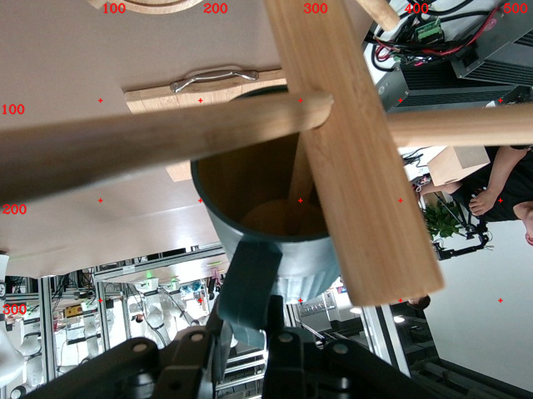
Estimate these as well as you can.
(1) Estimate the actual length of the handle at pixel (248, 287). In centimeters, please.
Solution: 3.1
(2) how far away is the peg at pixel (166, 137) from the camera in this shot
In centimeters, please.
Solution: 6.8
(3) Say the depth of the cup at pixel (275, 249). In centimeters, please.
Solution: 12.6
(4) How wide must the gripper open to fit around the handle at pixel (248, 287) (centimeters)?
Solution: 1.8
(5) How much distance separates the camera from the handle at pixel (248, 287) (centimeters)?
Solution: 11.9
